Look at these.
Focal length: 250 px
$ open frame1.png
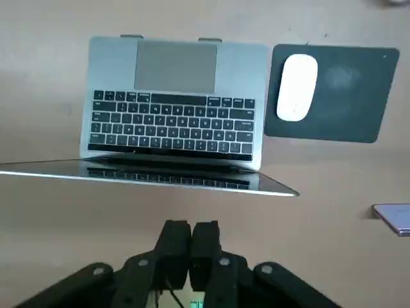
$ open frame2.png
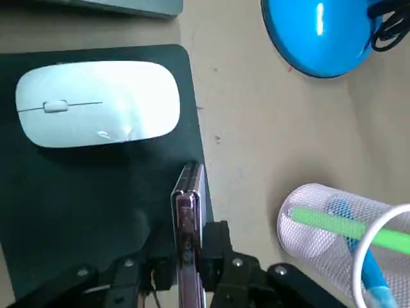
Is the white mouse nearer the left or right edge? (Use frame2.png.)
left
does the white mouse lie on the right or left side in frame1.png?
right
